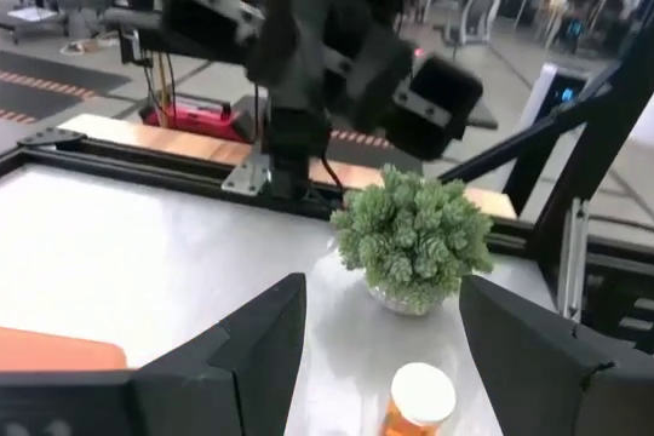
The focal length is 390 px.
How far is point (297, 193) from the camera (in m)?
0.534
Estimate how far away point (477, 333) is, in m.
0.094
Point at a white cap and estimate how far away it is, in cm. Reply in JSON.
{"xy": [423, 388], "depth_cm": 27.8}
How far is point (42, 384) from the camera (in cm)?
3.5
